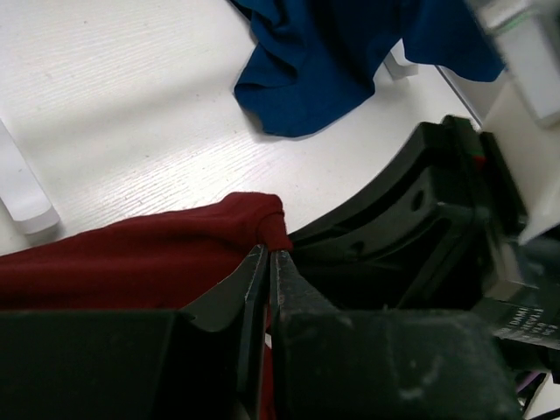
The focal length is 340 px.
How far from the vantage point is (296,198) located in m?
0.393

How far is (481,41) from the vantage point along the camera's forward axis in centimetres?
36.3

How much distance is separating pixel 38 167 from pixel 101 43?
0.154m

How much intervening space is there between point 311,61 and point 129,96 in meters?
0.225

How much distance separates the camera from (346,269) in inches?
5.69

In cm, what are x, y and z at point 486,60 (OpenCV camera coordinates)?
(22.6, -17.1, 37.6)

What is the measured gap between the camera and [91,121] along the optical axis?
1.105 ft

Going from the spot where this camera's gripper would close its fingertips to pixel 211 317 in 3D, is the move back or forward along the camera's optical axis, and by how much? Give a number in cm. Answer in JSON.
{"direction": "back", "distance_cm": 7.7}

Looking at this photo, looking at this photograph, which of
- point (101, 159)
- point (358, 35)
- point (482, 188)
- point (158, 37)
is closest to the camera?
point (482, 188)

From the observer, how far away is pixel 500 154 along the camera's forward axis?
12.2cm

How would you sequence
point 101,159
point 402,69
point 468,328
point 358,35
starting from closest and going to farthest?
point 468,328 → point 101,159 → point 358,35 → point 402,69

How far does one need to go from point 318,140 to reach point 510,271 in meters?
0.348

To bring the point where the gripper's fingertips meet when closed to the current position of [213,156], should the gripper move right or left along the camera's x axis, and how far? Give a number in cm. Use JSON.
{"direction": "left", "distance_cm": 6.9}

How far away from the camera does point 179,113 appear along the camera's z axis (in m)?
0.373

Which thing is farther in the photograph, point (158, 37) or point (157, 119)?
point (158, 37)

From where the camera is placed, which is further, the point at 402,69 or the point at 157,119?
the point at 402,69

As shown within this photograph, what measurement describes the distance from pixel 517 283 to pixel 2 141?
14.45 inches

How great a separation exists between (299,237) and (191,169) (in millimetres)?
220

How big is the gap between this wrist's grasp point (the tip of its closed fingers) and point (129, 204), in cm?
22.8

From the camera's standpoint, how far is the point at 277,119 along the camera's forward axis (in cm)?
40.0

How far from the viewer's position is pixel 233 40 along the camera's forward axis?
0.426 m

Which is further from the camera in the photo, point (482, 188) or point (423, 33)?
point (423, 33)

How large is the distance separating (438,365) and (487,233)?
0.292 feet

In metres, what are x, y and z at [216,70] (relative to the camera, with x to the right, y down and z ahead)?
(-0.078, -0.171, 0.404)

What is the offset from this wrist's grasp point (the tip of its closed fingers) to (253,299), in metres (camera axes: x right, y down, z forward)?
(-0.002, 0.006, -0.059)

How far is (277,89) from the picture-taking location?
41.8cm

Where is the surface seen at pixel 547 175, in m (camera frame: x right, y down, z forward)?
(0.079, -0.012, 0.101)
